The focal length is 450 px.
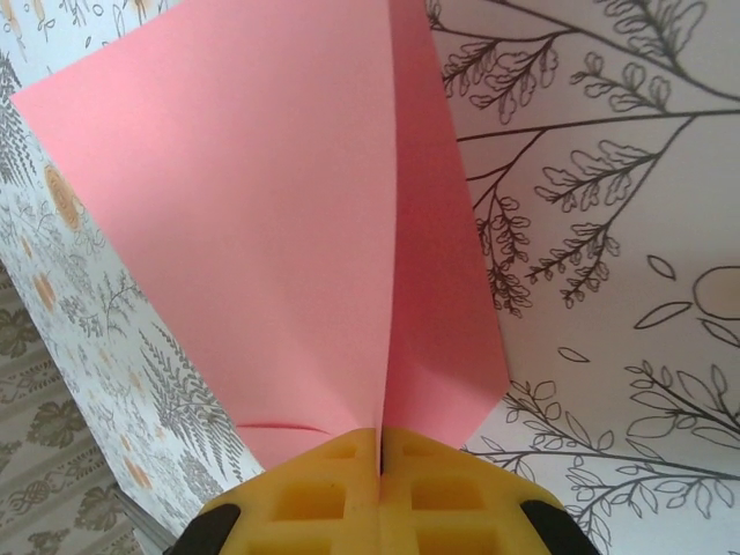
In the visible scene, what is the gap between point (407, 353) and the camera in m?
0.113

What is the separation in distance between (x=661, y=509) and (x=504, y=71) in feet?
0.284

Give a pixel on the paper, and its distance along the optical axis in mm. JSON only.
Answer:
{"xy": [267, 231], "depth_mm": 130}

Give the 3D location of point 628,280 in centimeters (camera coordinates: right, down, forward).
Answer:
(4.2, 0.1, 7.4)

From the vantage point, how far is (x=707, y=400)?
73mm

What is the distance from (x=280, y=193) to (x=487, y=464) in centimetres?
8.2

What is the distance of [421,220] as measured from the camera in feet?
0.315

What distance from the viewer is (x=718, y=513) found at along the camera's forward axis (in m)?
0.079

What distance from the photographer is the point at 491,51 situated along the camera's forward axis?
0.075 metres

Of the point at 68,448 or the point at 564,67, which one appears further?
the point at 68,448

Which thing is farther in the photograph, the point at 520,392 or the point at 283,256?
the point at 283,256

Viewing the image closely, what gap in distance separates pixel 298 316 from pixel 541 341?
0.076 meters

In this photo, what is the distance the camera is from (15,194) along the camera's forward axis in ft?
1.136

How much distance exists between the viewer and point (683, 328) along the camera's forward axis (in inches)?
2.81

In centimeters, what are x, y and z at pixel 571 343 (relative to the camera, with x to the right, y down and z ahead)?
(3.8, 1.3, 8.5)

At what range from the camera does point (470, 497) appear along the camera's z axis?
0.070 meters

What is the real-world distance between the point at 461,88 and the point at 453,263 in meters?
0.034

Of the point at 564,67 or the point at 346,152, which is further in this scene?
the point at 346,152
